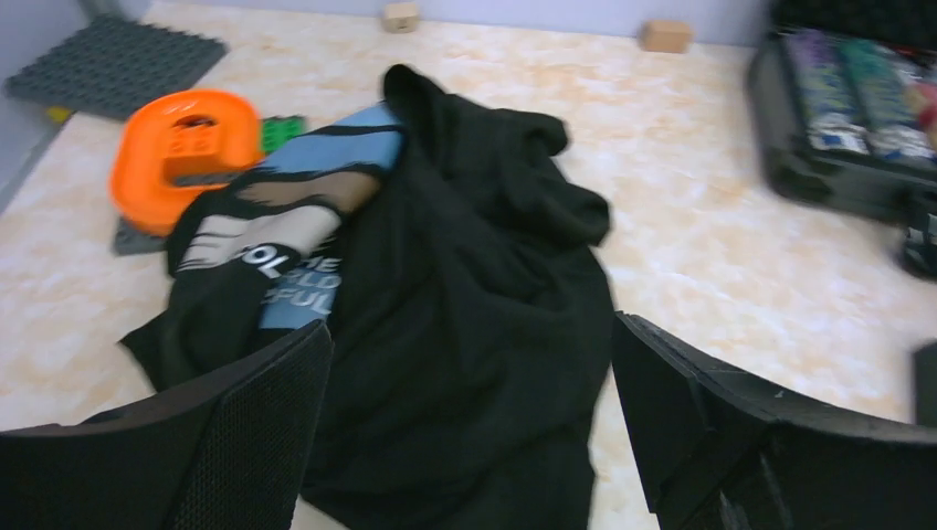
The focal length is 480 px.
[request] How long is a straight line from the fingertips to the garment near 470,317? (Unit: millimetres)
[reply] 101 mm
